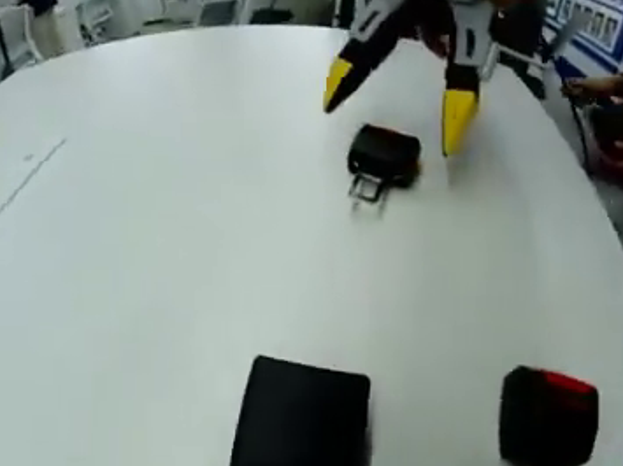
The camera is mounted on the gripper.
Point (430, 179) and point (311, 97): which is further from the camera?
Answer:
That would be point (311, 97).
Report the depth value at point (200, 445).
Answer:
About 143 millimeters from the camera.
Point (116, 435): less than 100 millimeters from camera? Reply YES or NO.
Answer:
NO
